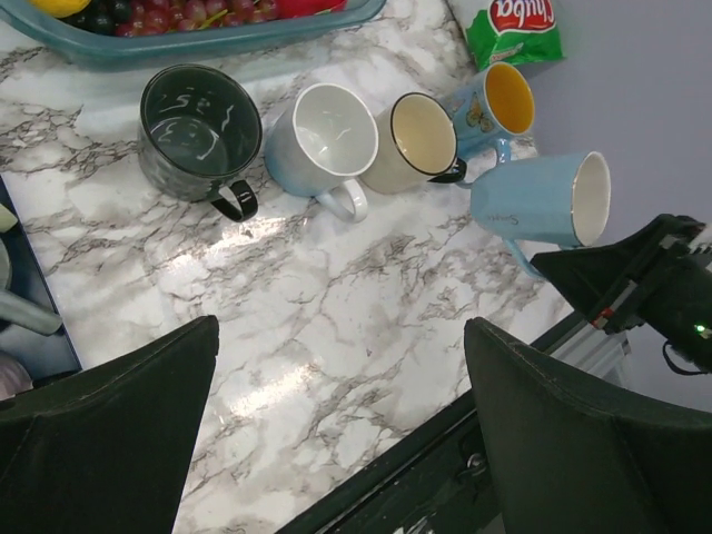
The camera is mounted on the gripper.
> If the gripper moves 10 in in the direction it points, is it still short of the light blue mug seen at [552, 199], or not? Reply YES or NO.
NO
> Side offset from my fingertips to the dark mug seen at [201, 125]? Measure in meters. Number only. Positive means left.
+0.139
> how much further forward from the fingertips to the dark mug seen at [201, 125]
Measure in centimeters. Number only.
28.2
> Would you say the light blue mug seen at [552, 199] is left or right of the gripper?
right
